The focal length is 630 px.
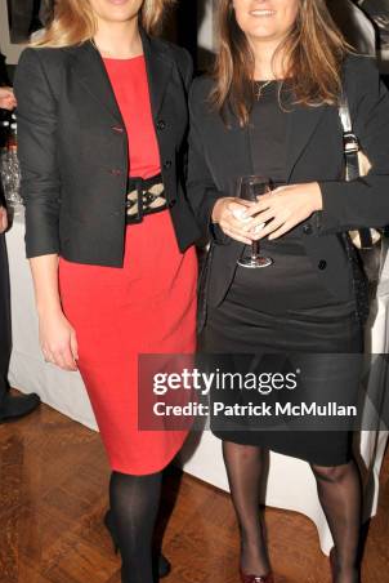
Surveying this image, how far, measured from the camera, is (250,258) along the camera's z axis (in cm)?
158

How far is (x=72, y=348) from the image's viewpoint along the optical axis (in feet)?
5.29

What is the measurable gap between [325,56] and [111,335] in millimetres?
884

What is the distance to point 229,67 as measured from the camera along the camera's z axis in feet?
5.30

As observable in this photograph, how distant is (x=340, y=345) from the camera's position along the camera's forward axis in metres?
1.63

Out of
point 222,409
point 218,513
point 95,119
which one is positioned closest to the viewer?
point 95,119

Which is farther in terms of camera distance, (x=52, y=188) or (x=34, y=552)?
(x=34, y=552)

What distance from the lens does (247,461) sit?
1.92 m

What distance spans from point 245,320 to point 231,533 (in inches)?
37.9

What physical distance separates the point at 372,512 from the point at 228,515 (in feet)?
1.69

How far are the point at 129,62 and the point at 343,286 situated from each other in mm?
789

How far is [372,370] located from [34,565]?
129cm

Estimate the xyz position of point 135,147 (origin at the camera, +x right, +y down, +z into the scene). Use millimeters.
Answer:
(-147, -360, 1560)

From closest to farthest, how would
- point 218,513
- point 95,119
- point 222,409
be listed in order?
point 95,119 < point 222,409 < point 218,513

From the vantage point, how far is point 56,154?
1.51 m

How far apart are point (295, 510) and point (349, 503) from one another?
0.60m

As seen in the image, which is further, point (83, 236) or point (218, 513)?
point (218, 513)

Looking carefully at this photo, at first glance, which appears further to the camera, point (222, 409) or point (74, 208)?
point (222, 409)

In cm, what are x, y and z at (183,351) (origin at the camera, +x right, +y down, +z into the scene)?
(-3, 17, 181)

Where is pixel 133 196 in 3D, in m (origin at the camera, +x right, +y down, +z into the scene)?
(-0.15, -0.24, 1.58)

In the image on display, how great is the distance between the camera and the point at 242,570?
2023 millimetres

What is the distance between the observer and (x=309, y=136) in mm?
1517

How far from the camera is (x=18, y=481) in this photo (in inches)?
98.8
